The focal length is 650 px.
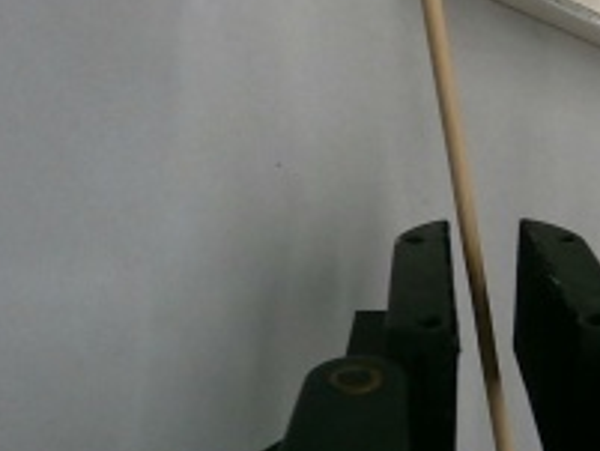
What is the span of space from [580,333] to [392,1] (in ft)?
0.290

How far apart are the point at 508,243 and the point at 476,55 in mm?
43

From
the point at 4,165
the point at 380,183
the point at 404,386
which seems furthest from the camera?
the point at 380,183

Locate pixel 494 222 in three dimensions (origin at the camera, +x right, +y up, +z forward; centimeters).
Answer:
(4.3, 0.1, 13.9)

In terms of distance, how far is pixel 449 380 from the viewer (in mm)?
69

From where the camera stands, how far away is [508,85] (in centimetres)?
14.4

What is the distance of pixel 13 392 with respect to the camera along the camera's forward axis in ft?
0.322

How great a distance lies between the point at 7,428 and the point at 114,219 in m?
0.032

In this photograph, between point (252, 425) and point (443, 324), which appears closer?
point (443, 324)

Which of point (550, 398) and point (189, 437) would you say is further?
point (189, 437)

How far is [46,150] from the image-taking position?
103 millimetres

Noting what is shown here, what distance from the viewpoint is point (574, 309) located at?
6.9 centimetres

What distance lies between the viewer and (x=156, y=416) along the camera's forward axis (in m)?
0.106

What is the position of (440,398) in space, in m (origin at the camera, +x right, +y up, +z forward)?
(0.015, -0.019, 0.069)

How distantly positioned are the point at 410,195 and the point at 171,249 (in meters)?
0.048

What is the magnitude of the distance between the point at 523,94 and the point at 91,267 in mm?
100

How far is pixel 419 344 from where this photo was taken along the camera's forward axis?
0.069 m

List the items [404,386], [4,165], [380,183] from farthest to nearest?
[380,183] > [4,165] > [404,386]

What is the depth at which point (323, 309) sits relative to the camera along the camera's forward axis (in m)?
0.119

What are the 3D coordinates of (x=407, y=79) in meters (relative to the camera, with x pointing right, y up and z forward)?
(0.022, 0.030, 0.132)

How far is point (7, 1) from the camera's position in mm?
103

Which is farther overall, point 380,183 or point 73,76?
point 380,183

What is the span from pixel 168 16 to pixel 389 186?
49 mm
